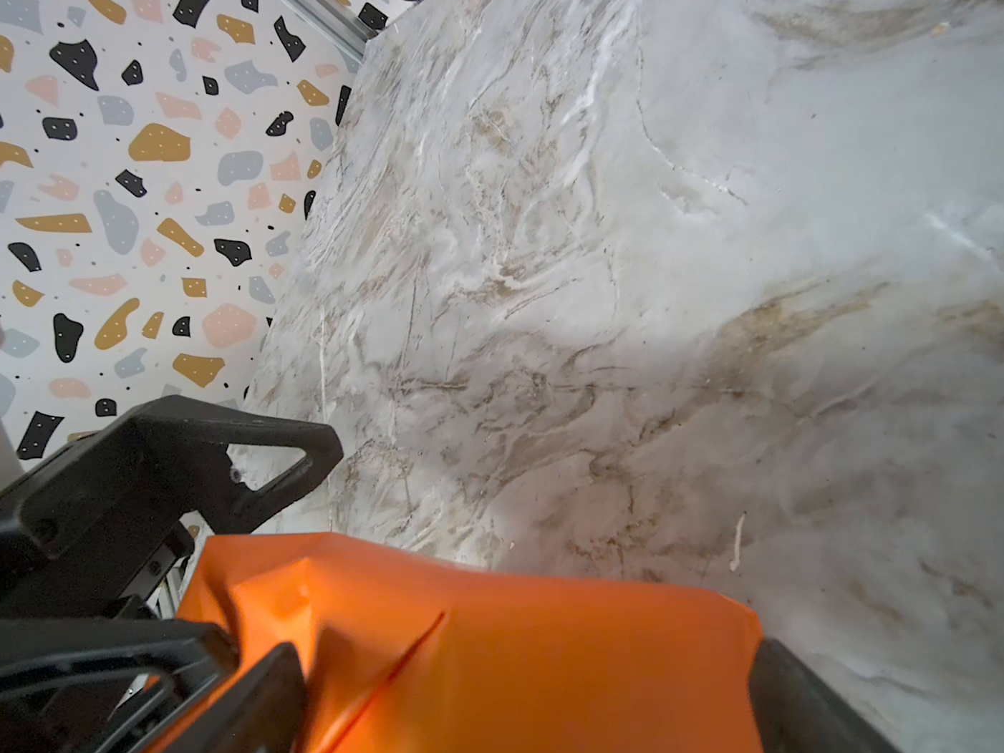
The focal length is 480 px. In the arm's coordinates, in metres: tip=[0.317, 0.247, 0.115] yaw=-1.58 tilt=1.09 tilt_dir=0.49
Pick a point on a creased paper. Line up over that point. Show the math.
Creased paper: at (522, 708)
Where the gripper would land: (531, 666)
Offset right in the image ≈ 0.005 m
Offset up in the image ≈ -0.005 m
Image right, in the arm's axes = (cos(yaw), sin(yaw)) = (cos(-1.58), sin(-1.58)) = (-0.009, -1.000)
Image up, in the arm's axes = (-sin(yaw), cos(yaw)) = (1.000, -0.009)
Move = offset right × image right + offset up × image up = 0.005 × (-0.009, -1.000) + (-0.005) × (1.000, -0.009) = (-0.005, -0.005) m
Goal = tip + move = (0.317, 0.247) + (-0.005, -0.005) = (0.312, 0.242) m
Distance to move = √((-0.005)² + (-0.005)²) = 0.007 m
Lined up before the move (within 0.02 m)? 0.007 < 0.02, so yes
